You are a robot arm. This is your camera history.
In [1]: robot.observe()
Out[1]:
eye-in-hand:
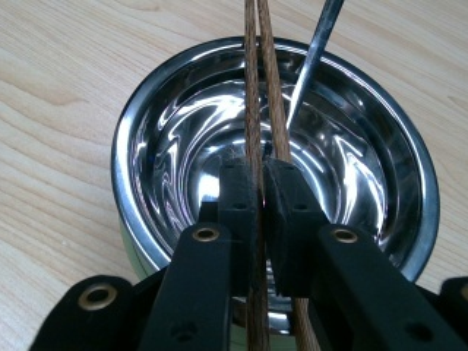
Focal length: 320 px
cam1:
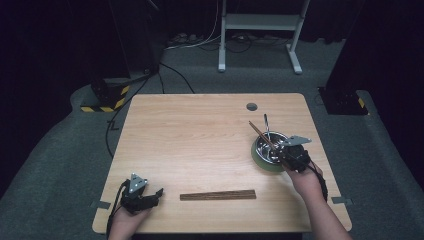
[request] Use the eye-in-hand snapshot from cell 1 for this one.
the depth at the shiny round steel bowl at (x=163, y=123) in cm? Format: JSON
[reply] {"answer_cm": 14.5}
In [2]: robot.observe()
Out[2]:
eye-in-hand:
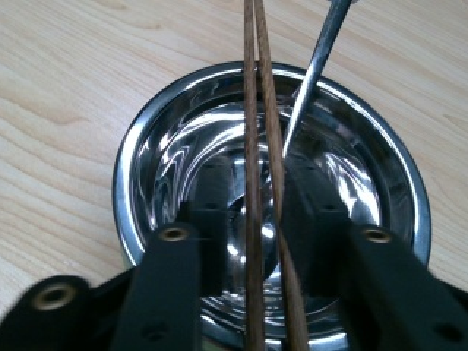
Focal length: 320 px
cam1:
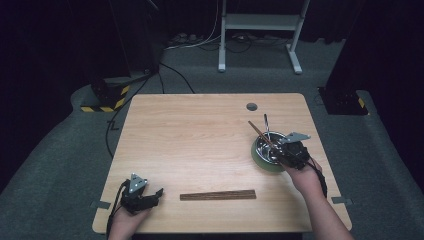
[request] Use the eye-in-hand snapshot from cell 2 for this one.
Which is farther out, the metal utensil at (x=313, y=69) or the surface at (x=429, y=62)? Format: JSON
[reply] {"answer": "surface at (x=429, y=62)"}
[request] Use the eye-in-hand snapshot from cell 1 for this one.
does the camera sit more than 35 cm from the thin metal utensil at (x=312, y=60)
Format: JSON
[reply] {"answer": false}
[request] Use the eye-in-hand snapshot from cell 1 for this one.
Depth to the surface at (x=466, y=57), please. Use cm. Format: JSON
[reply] {"answer_cm": 26.5}
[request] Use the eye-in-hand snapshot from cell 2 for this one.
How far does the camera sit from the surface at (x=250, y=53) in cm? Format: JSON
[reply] {"answer_cm": 13.5}
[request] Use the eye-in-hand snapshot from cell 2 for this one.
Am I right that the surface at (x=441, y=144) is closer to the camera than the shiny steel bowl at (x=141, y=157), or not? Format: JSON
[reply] {"answer": false}
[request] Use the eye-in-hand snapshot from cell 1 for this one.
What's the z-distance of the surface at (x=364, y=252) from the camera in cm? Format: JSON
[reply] {"answer_cm": 6.6}
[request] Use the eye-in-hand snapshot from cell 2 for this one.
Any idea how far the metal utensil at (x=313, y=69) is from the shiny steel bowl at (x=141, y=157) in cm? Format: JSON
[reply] {"answer_cm": 9.9}
